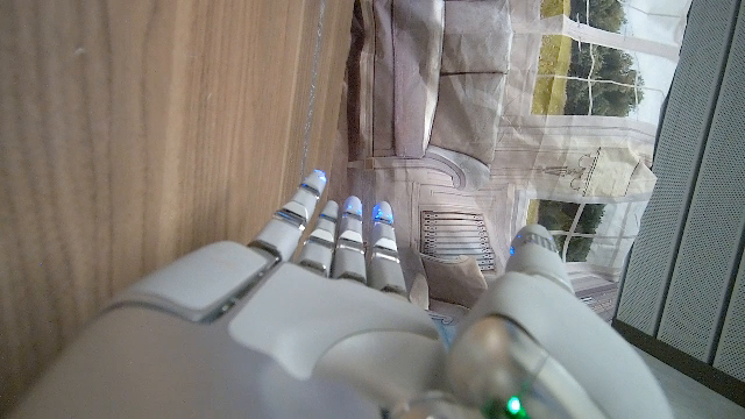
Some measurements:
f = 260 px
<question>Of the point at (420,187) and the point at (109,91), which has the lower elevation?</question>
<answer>the point at (109,91)</answer>
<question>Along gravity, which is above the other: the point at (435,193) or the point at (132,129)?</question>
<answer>the point at (435,193)</answer>
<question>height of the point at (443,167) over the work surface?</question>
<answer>about 27.4 cm</answer>
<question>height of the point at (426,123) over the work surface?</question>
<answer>about 21.2 cm</answer>
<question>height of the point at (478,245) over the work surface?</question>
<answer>about 38.2 cm</answer>
